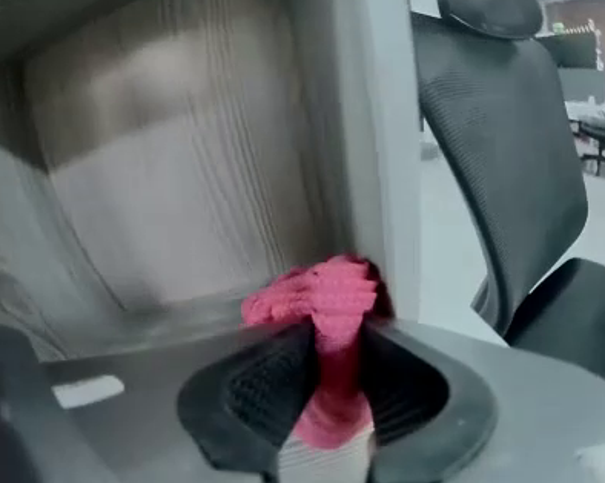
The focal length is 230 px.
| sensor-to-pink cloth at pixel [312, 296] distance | 10.5 centimetres |
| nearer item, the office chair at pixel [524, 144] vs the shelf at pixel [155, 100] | the shelf |
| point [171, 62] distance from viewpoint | 13.1 centimetres |
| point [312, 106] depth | 14.7 centimetres |
